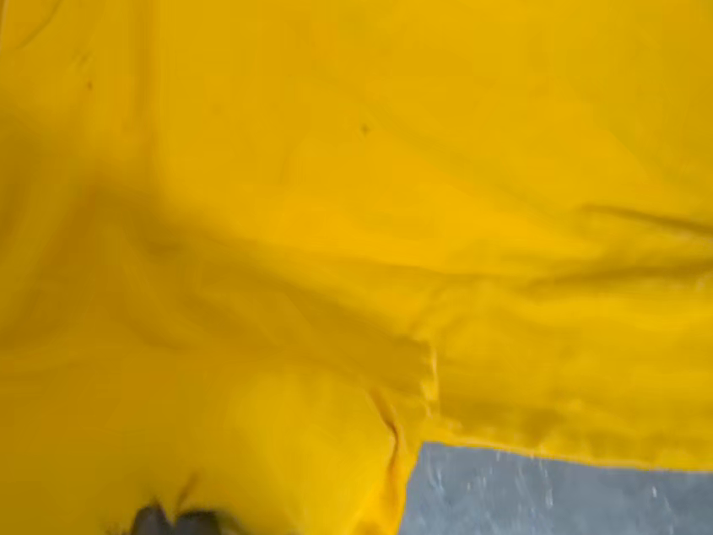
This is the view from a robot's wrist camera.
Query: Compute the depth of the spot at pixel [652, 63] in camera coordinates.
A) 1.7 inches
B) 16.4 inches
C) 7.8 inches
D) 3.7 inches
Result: B
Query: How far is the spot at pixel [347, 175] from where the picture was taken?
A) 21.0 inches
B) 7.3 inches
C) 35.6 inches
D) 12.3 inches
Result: D
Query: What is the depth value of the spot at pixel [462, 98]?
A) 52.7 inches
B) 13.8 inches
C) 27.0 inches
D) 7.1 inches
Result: B
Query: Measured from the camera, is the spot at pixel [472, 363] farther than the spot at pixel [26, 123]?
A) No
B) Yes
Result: B
